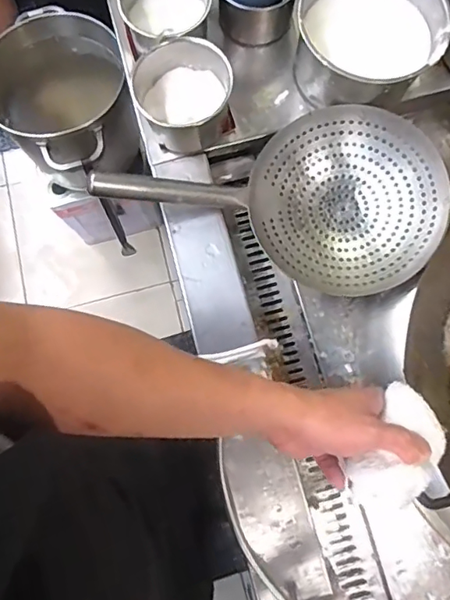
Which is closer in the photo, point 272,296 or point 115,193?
point 115,193

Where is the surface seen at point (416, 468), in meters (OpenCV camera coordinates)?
(0.163, 0.138, 0.471)

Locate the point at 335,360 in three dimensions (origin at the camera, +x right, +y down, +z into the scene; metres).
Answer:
(0.145, 0.072, 0.707)

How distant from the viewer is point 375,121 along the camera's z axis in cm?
65.0

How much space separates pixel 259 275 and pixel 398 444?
0.321m

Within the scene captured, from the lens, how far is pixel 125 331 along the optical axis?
407 mm

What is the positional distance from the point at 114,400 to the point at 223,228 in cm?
32.6

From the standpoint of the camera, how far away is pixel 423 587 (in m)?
0.685

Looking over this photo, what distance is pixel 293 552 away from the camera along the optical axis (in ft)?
2.002

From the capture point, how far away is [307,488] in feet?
2.278

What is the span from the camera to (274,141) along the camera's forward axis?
66.2 centimetres

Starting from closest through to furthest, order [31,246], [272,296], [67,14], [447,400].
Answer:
1. [447,400]
2. [272,296]
3. [67,14]
4. [31,246]

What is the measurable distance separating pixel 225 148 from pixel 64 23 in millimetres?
493

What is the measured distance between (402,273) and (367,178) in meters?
0.146

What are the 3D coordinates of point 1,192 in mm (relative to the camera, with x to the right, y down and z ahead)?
(-694, -343, 1521)

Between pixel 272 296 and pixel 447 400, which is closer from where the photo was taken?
pixel 447 400

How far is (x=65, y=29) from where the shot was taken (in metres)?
0.910

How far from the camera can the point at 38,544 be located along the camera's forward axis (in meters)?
0.275

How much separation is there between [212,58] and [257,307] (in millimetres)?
337

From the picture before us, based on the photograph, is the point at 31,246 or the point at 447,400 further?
the point at 31,246

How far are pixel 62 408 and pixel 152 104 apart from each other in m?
0.443

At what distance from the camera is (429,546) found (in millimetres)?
694

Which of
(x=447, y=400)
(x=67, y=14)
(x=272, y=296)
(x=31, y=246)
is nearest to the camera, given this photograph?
(x=447, y=400)
